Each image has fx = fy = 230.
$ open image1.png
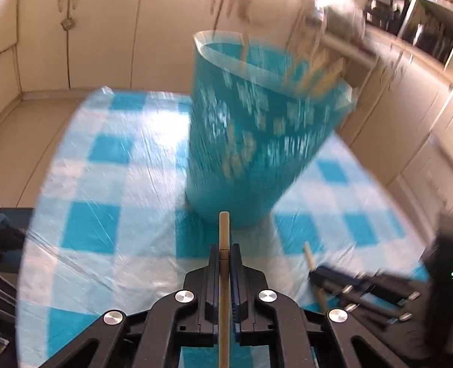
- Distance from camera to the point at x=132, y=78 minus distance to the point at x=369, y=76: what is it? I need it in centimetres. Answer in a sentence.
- The depth gap between the point at x=369, y=76 and the farther point at x=132, y=78 is 15 centimeters.
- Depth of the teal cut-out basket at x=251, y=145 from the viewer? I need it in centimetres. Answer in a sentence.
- Measured from the camera, the teal cut-out basket at x=251, y=145 is 15 centimeters away.
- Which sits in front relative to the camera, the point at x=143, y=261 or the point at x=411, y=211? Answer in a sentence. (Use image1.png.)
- Looking at the point at x=143, y=261 and the point at x=411, y=211, what sits nearer the lens is the point at x=143, y=261.
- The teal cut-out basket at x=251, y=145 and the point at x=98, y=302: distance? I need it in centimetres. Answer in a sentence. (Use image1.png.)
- A string stretched from the teal cut-out basket at x=251, y=145 to the point at x=98, y=302 would measure 17 centimeters.
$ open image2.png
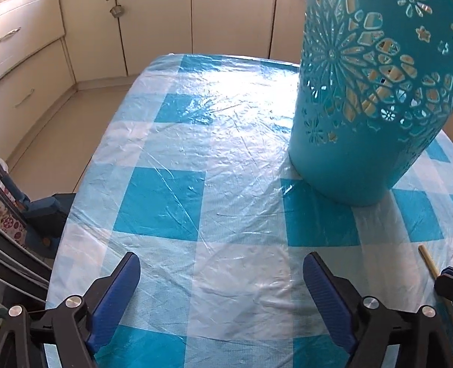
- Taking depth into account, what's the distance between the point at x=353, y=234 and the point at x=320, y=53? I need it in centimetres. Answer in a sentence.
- distance from the point at x=353, y=234 to the point at x=320, y=53 is roughly 12 centimeters
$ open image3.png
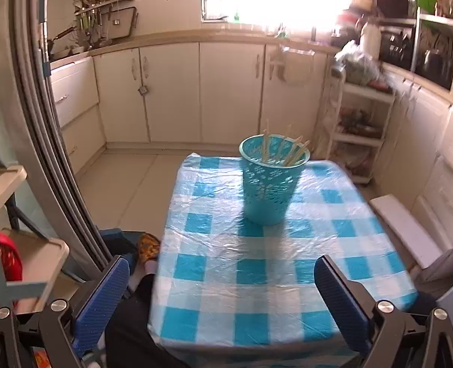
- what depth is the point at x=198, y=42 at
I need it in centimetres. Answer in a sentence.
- In camera coordinates, the point at x=198, y=42 has a depth of 112 centimeters.
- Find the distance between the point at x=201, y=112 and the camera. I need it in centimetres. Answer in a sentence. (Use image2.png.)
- The point at x=201, y=112 lies at roughly 22 centimeters from the camera.
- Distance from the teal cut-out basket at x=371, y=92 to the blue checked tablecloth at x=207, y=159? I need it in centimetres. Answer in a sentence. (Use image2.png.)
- From the blue checked tablecloth at x=207, y=159 to the teal cut-out basket at x=371, y=92 it is 13 centimeters.
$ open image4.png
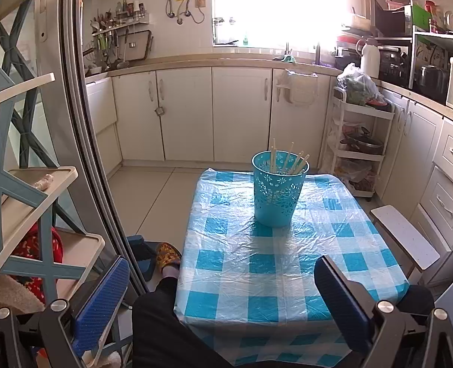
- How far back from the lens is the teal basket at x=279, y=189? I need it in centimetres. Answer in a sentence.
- Relative to the camera, the teal basket at x=279, y=189 sits at a depth of 49 centimeters.
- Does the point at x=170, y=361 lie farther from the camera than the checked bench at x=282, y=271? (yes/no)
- No.
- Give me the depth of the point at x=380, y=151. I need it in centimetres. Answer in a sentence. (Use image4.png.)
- The estimated depth of the point at x=380, y=151 from the camera is 117 centimeters.
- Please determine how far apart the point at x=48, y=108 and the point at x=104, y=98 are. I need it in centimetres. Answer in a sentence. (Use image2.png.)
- A straight line from the point at x=48, y=108 to the point at x=104, y=98 would be 33 centimeters long.
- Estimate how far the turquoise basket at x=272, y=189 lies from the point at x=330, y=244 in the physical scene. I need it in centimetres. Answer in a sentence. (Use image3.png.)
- The point at x=330, y=244 and the turquoise basket at x=272, y=189 are 18 centimeters apart.
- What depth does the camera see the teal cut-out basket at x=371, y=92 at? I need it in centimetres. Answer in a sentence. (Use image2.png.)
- The teal cut-out basket at x=371, y=92 sits 9 centimeters from the camera.
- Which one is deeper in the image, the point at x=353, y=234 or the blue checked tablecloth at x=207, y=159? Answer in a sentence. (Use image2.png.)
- Comparing the point at x=353, y=234 and the blue checked tablecloth at x=207, y=159, the more distant object is the blue checked tablecloth at x=207, y=159.
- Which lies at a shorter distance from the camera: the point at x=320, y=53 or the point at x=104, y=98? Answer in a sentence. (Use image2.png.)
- Of the point at x=104, y=98 and the point at x=320, y=53, the one nearer the lens is the point at x=320, y=53.
